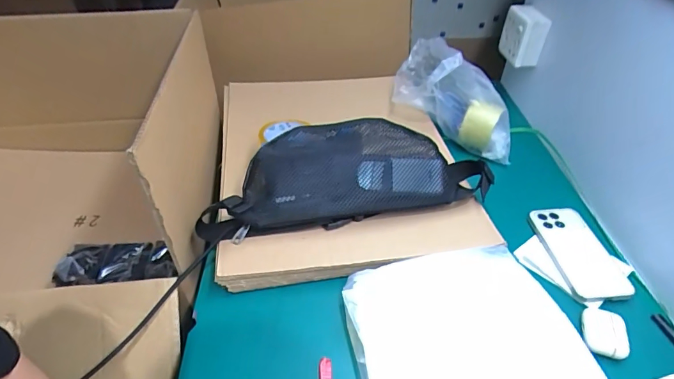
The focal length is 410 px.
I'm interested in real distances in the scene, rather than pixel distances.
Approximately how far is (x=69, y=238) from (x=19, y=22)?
0.434m

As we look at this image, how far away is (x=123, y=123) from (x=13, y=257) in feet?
1.259

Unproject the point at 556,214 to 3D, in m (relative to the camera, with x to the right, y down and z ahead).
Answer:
(0.329, 0.038, 0.611)

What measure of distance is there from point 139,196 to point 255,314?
0.520 m

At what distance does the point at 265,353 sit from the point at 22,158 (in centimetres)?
70.5

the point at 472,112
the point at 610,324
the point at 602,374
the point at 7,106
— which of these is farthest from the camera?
the point at 7,106

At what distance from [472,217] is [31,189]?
0.872 m

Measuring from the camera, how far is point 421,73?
823 mm

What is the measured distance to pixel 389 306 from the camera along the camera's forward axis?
482 mm

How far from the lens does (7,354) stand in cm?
32.8

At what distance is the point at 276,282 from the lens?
51.4 cm

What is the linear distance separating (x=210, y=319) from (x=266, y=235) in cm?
12.6

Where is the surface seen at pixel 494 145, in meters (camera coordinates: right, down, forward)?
(0.272, -0.076, 0.705)

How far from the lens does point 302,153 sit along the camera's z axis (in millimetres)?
555

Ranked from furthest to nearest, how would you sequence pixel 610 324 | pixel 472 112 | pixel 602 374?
1. pixel 472 112
2. pixel 610 324
3. pixel 602 374

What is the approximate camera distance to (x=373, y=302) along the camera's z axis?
1.579 ft

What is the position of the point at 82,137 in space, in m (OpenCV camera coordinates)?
(-0.512, -0.105, 0.821)

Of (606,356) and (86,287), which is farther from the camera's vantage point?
(86,287)

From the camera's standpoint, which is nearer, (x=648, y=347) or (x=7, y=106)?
(x=648, y=347)

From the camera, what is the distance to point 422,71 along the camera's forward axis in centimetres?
82.6

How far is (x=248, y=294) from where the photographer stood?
514 millimetres

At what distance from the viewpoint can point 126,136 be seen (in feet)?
2.674

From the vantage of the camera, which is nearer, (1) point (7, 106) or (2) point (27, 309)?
(2) point (27, 309)
